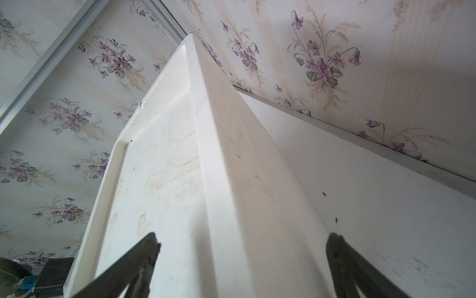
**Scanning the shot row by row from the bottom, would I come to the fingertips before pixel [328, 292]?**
No.

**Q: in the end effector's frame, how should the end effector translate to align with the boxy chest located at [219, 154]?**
Left: 0.011 meters and up: 0.048 meters.

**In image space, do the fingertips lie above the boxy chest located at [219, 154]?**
No.

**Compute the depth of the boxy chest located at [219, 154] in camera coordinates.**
0.083 meters.

